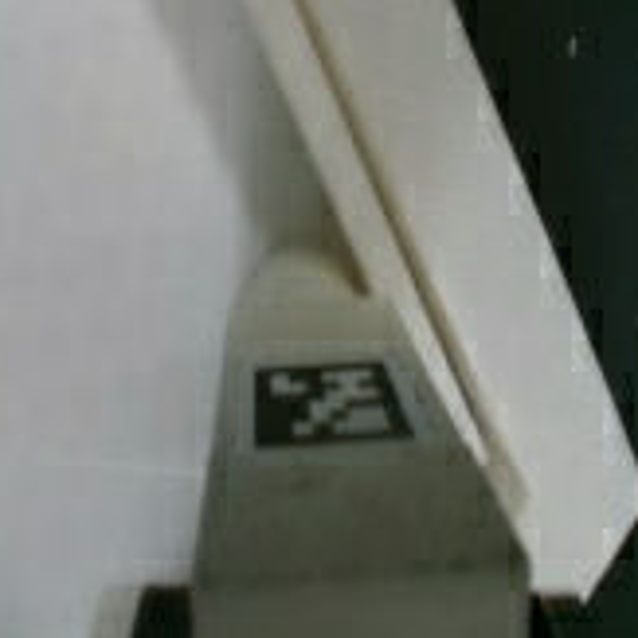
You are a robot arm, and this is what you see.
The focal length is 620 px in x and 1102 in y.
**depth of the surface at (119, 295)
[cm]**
13.8 centimeters

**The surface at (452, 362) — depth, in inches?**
4.8 inches

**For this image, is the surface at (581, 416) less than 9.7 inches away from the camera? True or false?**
True

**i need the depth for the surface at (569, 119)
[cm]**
15.0 centimeters

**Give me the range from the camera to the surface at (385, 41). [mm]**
112 millimeters

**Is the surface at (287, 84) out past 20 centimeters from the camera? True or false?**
False

